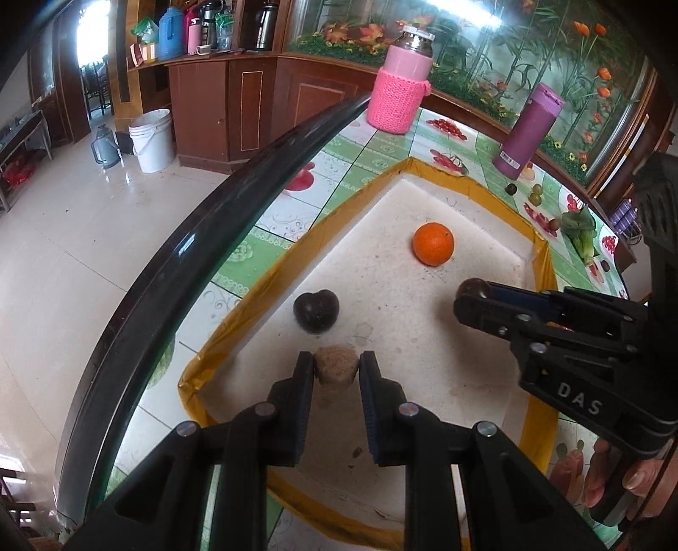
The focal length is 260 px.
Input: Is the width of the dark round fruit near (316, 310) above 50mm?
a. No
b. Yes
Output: a. No
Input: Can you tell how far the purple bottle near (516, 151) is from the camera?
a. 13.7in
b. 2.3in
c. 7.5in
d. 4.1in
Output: a. 13.7in
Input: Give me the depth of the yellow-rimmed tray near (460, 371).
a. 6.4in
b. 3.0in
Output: a. 6.4in
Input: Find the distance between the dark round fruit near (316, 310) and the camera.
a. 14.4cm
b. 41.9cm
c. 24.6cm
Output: a. 14.4cm
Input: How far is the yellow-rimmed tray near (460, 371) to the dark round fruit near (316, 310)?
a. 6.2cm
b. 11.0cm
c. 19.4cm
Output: b. 11.0cm
